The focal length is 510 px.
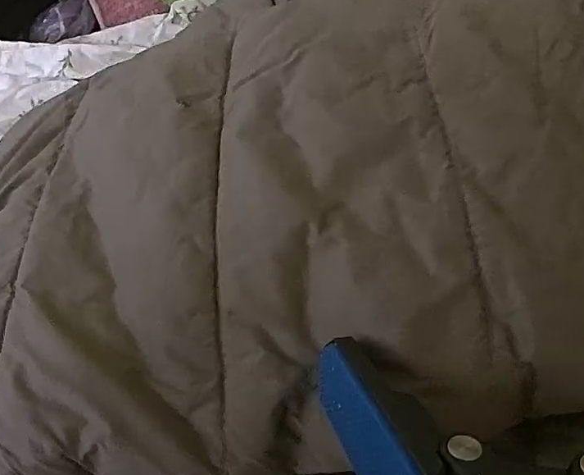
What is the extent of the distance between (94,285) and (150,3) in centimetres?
31.4

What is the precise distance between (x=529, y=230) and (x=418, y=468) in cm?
7.5

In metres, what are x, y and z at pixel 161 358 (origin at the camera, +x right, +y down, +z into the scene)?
(-0.033, 0.032, 0.127)

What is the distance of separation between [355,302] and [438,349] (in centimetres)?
2.5

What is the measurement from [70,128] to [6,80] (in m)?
0.233

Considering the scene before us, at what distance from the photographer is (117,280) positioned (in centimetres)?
13.8

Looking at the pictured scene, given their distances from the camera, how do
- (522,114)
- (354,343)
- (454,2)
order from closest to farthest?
(354,343) → (522,114) → (454,2)

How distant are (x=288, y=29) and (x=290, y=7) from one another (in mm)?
21

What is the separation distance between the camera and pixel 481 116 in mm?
142

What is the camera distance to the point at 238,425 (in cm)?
12.2

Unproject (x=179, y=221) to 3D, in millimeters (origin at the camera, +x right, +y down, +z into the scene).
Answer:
(-32, -5, 142)

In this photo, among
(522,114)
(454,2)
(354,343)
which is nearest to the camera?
(354,343)

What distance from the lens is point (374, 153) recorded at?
14.3cm

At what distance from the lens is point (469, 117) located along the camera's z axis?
0.143 metres

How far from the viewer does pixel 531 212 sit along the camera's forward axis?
0.127m

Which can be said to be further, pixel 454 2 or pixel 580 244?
pixel 454 2

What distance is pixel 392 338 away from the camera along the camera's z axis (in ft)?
0.395

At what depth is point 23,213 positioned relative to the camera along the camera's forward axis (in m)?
0.159

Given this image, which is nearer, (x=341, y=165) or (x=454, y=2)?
(x=341, y=165)

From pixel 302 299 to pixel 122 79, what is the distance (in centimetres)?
12.1

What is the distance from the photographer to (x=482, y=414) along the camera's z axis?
0.116 meters

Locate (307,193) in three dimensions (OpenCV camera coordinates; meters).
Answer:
(0.004, -0.012, 0.140)

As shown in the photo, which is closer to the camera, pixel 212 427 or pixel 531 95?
pixel 212 427
